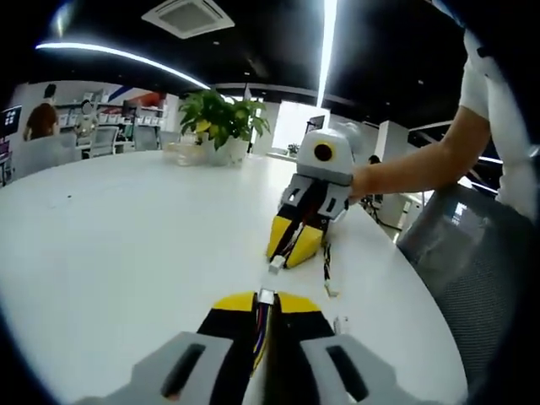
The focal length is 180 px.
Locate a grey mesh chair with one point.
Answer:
(472, 253)

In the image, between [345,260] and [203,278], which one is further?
[345,260]

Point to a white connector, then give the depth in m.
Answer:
[277,262], 0.161 m

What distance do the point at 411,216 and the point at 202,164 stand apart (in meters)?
3.685

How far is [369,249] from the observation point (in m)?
0.237

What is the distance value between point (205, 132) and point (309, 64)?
3.879 meters

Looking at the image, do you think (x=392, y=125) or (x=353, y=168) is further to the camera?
(x=392, y=125)

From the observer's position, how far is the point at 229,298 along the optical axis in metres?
0.097

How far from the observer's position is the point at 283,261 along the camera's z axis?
0.543 feet

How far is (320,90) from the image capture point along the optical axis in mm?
3405

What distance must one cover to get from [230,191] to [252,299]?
29.9 cm

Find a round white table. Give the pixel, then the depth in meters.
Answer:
(126, 236), 0.148 meters

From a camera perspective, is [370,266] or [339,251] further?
[339,251]

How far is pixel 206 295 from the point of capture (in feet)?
0.378

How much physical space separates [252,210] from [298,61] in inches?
163.83

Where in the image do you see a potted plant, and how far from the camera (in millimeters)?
(224,125), 591 millimeters

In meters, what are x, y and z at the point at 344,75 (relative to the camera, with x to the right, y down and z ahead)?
(1.683, -2.944, 2.777)

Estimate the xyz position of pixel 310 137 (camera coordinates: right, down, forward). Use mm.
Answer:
(55, -91, 207)

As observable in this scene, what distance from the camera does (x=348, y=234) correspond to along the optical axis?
0.275m

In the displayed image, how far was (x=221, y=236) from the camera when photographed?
200 mm

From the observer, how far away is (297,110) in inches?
196.19
